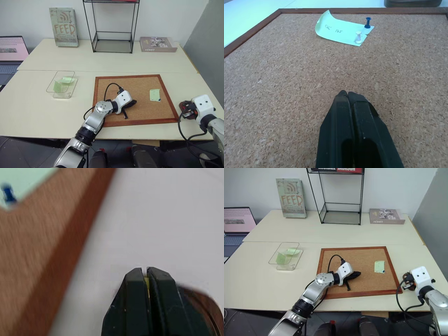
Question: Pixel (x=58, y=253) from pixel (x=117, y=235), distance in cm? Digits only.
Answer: 5.9

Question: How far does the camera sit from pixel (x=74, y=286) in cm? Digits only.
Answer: 13.9

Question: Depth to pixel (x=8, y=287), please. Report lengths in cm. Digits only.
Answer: 11.5

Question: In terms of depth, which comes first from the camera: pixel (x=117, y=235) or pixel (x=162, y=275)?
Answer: pixel (x=162, y=275)

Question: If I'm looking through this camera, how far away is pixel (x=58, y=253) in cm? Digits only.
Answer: 13.4

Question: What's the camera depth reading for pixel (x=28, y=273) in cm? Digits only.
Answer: 12.2

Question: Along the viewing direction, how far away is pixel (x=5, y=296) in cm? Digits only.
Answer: 11.2

